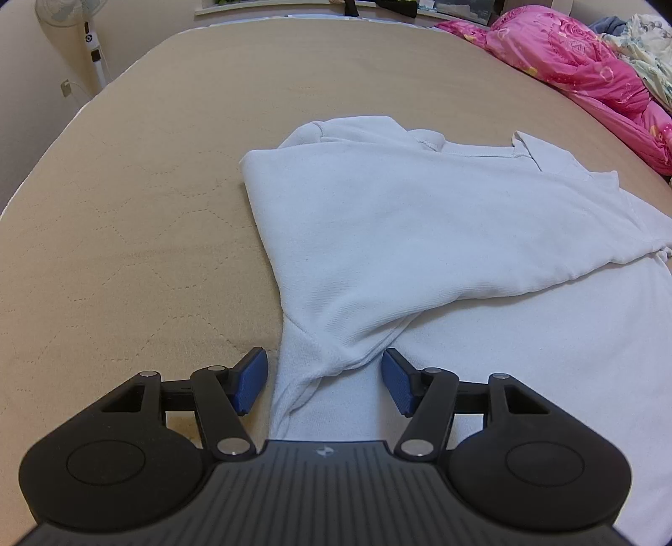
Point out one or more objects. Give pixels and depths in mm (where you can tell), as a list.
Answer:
- pink quilt (588, 67)
- white shirt (420, 234): 202 mm
- tan mattress (147, 189): 258 mm
- standing fan (90, 38)

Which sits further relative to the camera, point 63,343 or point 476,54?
point 476,54

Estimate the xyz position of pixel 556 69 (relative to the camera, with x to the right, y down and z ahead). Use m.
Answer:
(0.767, -0.716, 0.654)

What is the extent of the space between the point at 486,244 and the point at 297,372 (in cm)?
15.6

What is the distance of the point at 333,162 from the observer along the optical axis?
225mm

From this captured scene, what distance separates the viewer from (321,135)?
251 mm

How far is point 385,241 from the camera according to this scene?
0.645ft

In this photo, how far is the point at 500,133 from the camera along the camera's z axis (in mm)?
367

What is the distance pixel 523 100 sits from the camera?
51.5 cm

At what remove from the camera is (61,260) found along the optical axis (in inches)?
8.09

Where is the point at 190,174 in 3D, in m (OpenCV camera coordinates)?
(-0.132, -0.104, 0.269)

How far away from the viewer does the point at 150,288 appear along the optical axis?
19.5 centimetres

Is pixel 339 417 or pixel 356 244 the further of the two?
pixel 356 244

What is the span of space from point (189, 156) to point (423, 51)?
726 mm

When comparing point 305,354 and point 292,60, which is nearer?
point 305,354

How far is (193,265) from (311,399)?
124 millimetres

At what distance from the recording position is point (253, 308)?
0.19 metres

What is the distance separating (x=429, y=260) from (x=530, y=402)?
0.406 ft
